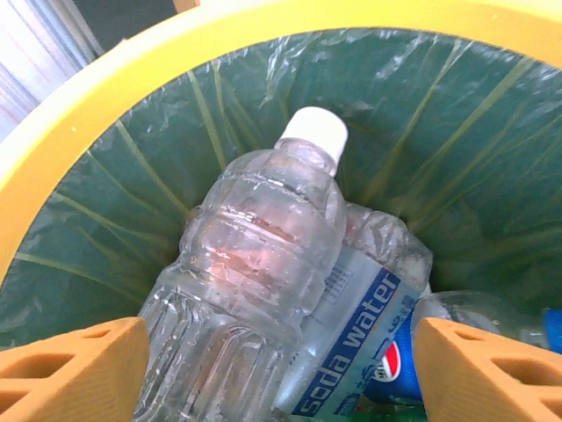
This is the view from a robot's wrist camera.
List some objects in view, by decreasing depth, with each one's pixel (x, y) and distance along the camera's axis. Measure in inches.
- green plastic bag: [458, 140]; 7.2 in
- clear plastic bottle: [486, 311]; 6.4 in
- soda water bottle: [380, 271]; 5.9 in
- soda water bottle: [223, 320]; 4.7 in

